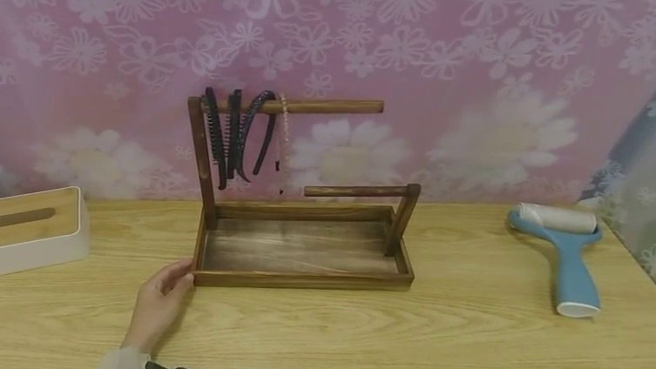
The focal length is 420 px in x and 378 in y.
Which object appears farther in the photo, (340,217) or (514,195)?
(514,195)

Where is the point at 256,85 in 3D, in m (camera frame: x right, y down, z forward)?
(-0.093, -0.143, 0.549)

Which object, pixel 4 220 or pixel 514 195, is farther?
pixel 514 195

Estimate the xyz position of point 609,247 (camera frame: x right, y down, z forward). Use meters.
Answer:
(0.420, 0.109, 0.713)

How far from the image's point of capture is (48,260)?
1.803ft

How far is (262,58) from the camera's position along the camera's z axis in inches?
20.60

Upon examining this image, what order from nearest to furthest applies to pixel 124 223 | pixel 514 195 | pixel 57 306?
1. pixel 57 306
2. pixel 124 223
3. pixel 514 195

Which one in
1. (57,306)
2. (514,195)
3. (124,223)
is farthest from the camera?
(514,195)

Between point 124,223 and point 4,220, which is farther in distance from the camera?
point 124,223

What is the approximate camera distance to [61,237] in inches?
21.34

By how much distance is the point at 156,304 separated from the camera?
0.47 metres

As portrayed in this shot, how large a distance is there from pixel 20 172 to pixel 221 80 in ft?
1.25

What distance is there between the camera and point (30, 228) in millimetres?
534

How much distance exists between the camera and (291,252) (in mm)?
626

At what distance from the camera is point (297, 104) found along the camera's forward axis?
0.50m

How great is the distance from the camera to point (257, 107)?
486mm

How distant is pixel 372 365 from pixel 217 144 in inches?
13.98

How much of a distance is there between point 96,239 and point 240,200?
0.798 ft

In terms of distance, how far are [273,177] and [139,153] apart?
21.5cm

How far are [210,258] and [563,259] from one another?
0.49 m

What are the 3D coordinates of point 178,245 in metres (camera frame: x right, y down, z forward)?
(-0.229, 0.104, 0.614)

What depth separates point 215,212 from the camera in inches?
24.94

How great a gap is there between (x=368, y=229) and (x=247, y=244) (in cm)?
19.0
